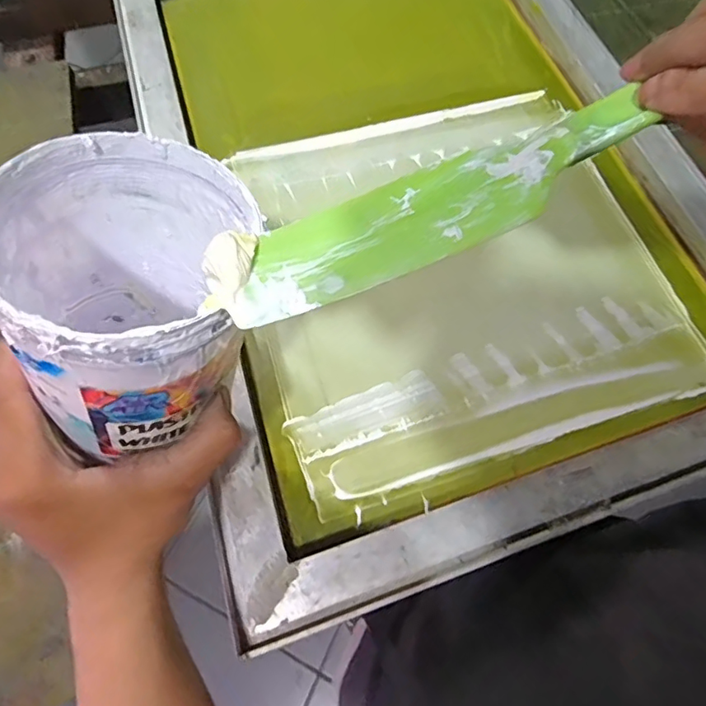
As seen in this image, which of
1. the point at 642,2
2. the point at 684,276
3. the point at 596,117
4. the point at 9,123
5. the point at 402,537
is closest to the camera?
the point at 596,117

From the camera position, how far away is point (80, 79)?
617mm

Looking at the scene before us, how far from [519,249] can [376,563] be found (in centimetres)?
27.4

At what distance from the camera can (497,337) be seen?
42.1 centimetres

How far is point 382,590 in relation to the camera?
0.34 meters

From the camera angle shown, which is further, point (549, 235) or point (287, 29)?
point (287, 29)

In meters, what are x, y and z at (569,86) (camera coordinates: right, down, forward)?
(0.224, -0.276, 0.513)

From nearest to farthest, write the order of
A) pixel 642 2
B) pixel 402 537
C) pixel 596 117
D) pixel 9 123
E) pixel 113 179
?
pixel 596 117 < pixel 113 179 < pixel 402 537 < pixel 9 123 < pixel 642 2

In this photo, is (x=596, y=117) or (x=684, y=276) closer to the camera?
(x=596, y=117)

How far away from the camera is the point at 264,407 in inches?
15.86

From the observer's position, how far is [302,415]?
0.40m

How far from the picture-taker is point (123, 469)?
0.23 metres

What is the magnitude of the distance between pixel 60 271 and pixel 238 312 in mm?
122

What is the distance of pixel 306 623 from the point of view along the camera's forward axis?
336mm

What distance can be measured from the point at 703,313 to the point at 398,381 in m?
0.26

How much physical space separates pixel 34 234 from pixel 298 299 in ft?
0.40

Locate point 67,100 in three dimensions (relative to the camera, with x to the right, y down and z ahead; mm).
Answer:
(-297, -263, 533)

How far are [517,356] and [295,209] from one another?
0.755 feet

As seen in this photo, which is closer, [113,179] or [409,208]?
[409,208]

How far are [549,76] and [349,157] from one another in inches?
9.32

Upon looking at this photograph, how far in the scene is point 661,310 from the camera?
0.43 m

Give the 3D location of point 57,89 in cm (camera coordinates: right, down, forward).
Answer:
(-31.3, -28.0, 54.1)

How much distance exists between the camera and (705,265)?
432 mm
